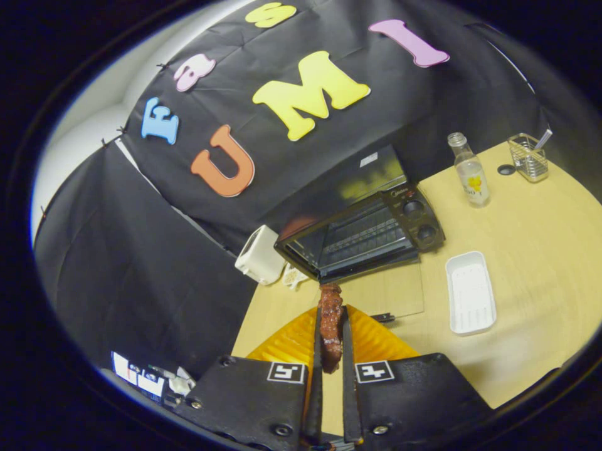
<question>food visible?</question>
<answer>yes</answer>
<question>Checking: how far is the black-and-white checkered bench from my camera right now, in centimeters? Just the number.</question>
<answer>not in frame</answer>
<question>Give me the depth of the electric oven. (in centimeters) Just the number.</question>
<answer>51.4</answer>
